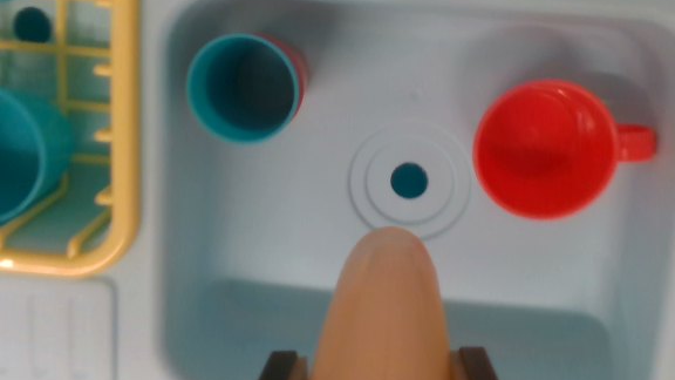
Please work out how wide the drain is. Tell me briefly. 1.8 centimetres wide.
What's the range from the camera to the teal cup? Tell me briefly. Approximately 32.1 centimetres.
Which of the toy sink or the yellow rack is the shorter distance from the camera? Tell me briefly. Should be the yellow rack.
